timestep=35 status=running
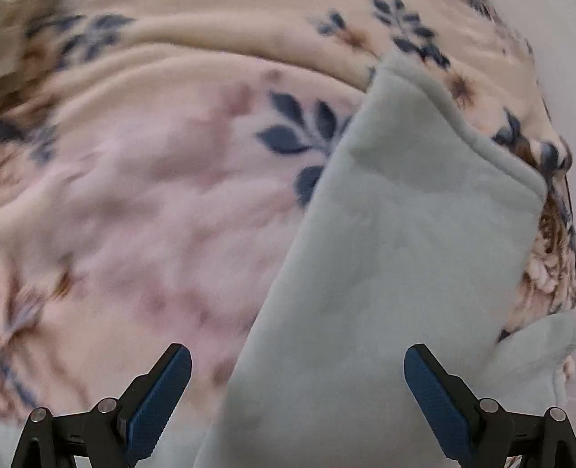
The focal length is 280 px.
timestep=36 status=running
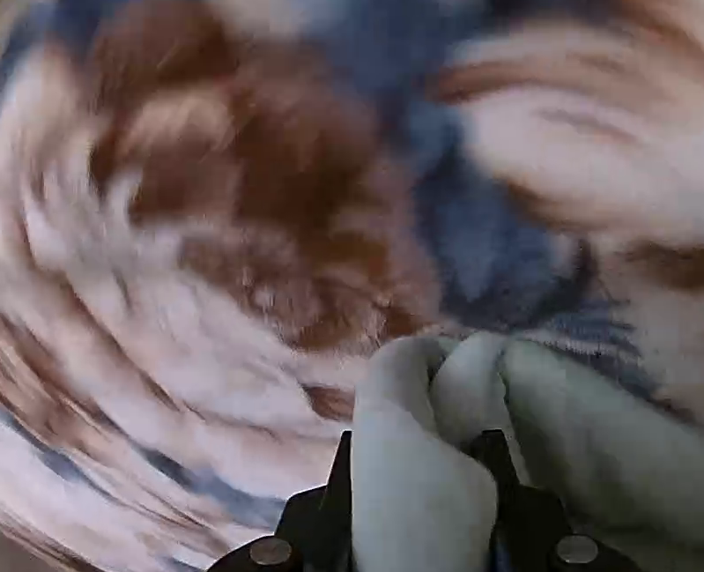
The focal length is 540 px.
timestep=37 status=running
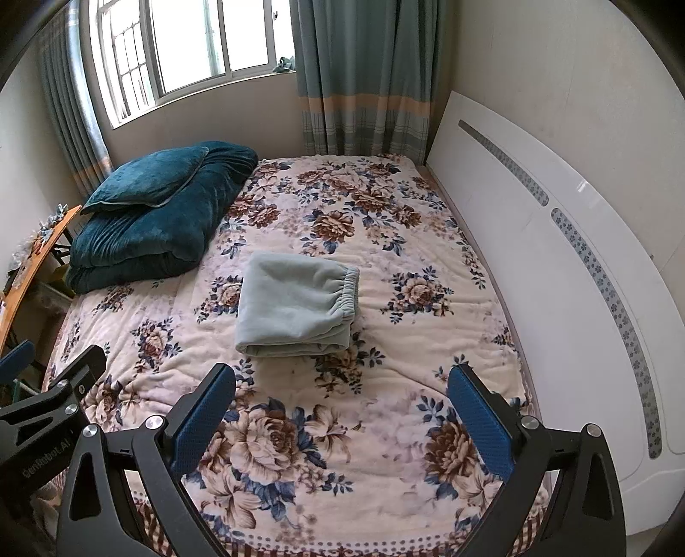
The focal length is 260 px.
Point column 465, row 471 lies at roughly 441 mm from the camera.
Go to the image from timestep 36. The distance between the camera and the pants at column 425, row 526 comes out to 78 mm.
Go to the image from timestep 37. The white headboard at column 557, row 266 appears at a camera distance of 538 mm.
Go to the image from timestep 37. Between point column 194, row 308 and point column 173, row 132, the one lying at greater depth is point column 173, row 132.
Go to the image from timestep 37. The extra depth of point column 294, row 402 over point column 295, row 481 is 117 mm.
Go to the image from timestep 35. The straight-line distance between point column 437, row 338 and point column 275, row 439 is 108 mm.
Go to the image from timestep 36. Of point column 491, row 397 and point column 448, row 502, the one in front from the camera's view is point column 448, row 502.
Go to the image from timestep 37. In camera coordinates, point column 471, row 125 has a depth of 913 mm.
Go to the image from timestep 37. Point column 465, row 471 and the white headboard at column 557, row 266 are 577 mm apart.
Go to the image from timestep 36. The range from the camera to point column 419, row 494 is 81 mm.
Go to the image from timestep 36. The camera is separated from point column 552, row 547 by 72 mm.
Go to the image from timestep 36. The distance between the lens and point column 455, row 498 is 80 mm.
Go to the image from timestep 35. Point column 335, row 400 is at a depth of 125 mm.
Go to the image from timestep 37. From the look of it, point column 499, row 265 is 791 mm from the camera.
